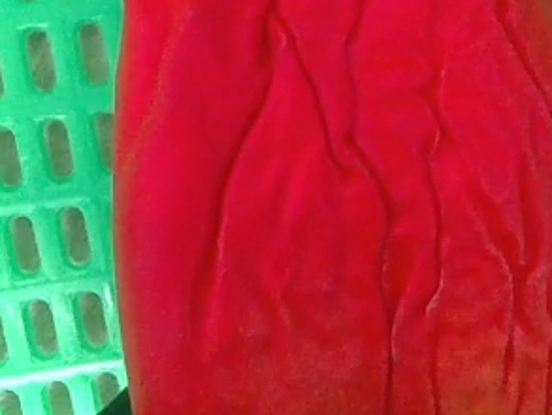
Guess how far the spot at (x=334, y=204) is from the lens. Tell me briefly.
7.4 cm.
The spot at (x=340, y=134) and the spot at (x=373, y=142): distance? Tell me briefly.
Estimated: 0.3 cm.
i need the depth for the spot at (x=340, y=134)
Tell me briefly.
Roughly 7.3 cm.
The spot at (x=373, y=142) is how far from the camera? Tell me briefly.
Maybe 7.3 cm.
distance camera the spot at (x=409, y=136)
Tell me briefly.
Approximately 7.3 cm.
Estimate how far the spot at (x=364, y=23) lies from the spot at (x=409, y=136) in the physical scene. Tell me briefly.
Approximately 1.2 cm.
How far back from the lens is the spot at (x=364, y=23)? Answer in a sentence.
The camera is 7.2 cm from the spot at (x=364, y=23).
